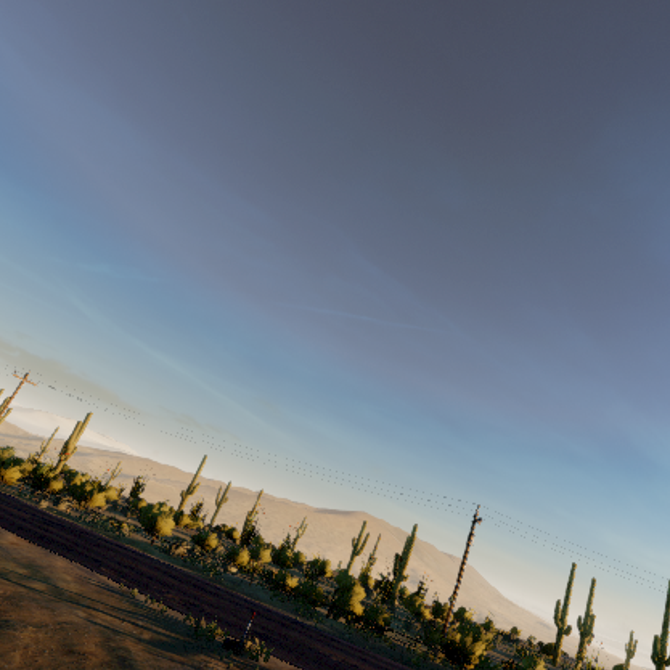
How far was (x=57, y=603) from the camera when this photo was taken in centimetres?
1526

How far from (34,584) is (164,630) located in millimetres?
4215

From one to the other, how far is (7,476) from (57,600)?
3037cm

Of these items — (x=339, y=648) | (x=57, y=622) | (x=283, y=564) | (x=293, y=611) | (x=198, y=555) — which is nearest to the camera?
(x=57, y=622)

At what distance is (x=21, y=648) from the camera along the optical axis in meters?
11.4

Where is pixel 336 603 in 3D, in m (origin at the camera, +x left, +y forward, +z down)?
(-0.36, 29.60, 15.83)

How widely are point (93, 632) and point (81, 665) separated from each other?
2.56m

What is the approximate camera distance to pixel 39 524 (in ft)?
89.9

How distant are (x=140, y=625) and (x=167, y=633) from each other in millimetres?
807

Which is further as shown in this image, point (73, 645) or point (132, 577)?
point (132, 577)

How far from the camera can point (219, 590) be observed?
2593 cm

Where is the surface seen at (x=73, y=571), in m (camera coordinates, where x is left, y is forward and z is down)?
(9.18, 19.55, 8.65)

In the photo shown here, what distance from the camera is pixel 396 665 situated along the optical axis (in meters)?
21.6

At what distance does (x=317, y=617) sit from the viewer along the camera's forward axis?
26.4 metres

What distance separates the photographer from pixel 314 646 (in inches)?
782

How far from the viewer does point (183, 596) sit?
833 inches

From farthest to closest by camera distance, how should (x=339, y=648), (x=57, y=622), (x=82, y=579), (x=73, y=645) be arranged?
(x=339, y=648) → (x=82, y=579) → (x=57, y=622) → (x=73, y=645)

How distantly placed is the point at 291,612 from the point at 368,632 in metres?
4.28

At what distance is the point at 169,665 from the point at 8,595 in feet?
16.5

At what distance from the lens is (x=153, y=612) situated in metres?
17.3

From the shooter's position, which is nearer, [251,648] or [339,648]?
[251,648]

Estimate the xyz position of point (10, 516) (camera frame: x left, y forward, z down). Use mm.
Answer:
(15390, 26857, 9019)

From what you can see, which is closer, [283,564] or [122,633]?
[122,633]
